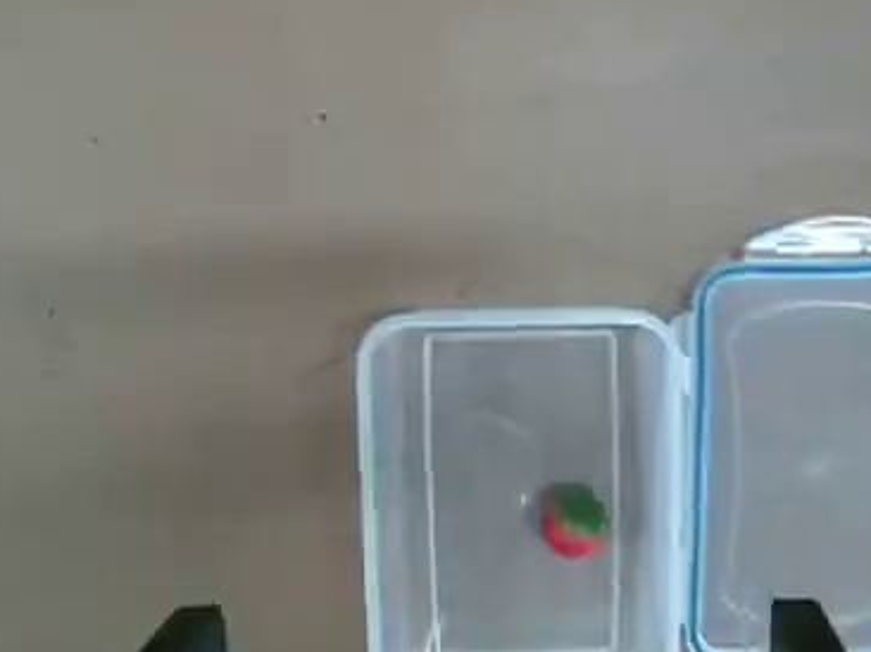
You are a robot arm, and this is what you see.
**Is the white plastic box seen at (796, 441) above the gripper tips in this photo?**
Yes.

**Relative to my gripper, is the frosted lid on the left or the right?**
Right.

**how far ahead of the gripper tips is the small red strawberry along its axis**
26.6 centimeters.

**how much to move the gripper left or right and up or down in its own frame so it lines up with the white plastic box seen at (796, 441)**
12.2 centimeters to the right, 5.3 centimeters down.

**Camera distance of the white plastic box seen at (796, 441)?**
44.2 centimeters.

